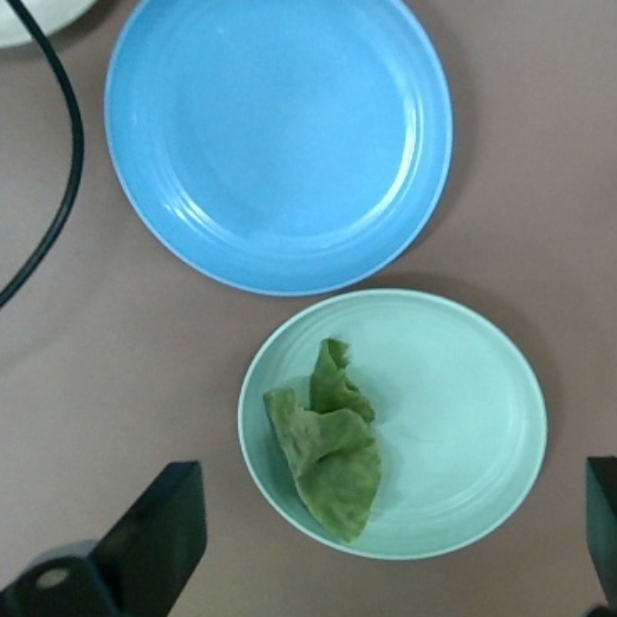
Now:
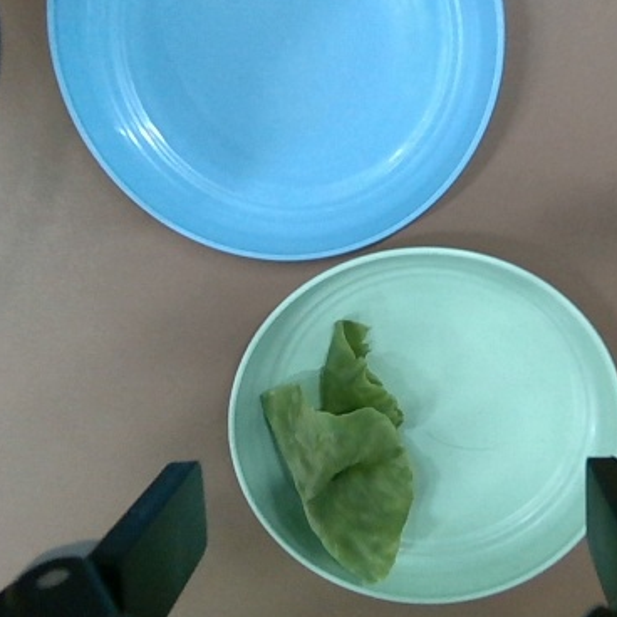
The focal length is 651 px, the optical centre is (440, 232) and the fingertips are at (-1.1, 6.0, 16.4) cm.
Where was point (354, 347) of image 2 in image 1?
[336, 360]
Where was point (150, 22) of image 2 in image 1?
[181, 113]
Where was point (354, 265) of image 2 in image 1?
[335, 301]
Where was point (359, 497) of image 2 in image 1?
[338, 476]
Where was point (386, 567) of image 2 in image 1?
[358, 530]
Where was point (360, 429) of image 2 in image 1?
[339, 424]
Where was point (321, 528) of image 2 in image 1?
[308, 499]
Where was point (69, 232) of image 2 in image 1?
[120, 269]
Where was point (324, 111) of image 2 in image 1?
[315, 179]
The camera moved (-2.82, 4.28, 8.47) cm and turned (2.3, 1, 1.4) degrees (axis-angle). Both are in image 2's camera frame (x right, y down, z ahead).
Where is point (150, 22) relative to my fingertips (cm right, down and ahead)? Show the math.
Same point in image 1: (181, 113)
Lens distortion: small
With the camera's turn undone = (181, 113) rotated by (-2.3, -1, -1.4) degrees = (167, 146)
Disparity in y = 146 - 22 = 124 px
Pixels from centre = 146 - 232 = -86 px
Depth = (focal length * move down - pixels from centre * move ahead) / disparity = (651 * 4.28 - (-86) * 8.47) / 124 = (2786.28 - (-728.42)) / 124 = 3514.7 / 124 = 28.3 cm
Right of the camera: about -12.8 cm
Down from the camera: about -9.2 cm
Offset = (right, down, depth) - fingertips = (-12.8, -9.2, 28.3) - (-1.1, 6.0, 16.4) = (-11.7, -15.2, 11.9) cm
Between the fingers? no
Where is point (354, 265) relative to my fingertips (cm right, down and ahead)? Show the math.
Same point in image 1: (335, 301)
Lens distortion: small
With the camera's turn undone = (335, 301) rotated by (-2.3, -1, -1.4) degrees = (325, 331)
Disparity in y = 331 - 265 = 66 px
Pixels from centre = 331 - 232 = 99 px
Depth = (focal length * move down - pixels from centre * move ahead) / disparity = (651 * 4.28 - 99 * 8.47) / 66 = (2786.28 - 838.53) / 66 = 1947.75 / 66 = 29.5 cm
Right of the camera = (x - centre x) * depth / focal length = (354 - 440) * 29.5 / 651 = -3.9 cm
Down from the camera = (y - centre y) * depth / focal length = (265 - 232) * 29.5 / 651 = 1.5 cm
Offset = (right, down, depth) - fingertips = (-3.9, 1.5, 29.5) - (-1.1, 6.0, 16.4) = (-2.8, -4.5, 13.1) cm
Between the fingers? no
